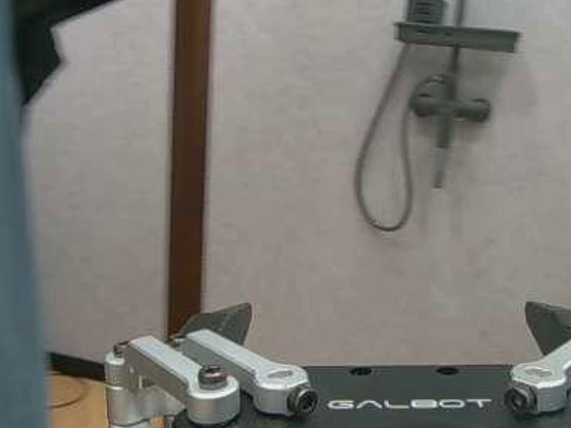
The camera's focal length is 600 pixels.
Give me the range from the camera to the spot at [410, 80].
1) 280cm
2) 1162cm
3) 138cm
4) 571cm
3) 138cm
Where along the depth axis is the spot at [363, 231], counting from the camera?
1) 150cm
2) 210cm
1) 150cm
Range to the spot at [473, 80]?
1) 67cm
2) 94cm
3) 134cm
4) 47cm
3) 134cm
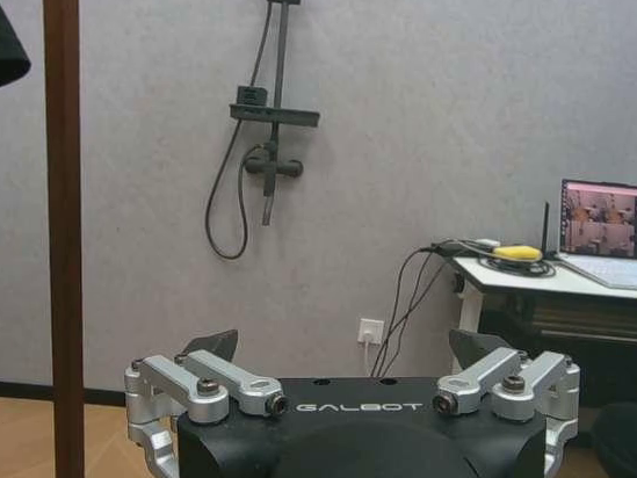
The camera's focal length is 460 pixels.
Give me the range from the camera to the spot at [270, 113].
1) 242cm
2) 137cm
2) 137cm
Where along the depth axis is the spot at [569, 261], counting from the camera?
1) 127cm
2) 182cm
1) 127cm
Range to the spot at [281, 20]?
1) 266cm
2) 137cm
2) 137cm
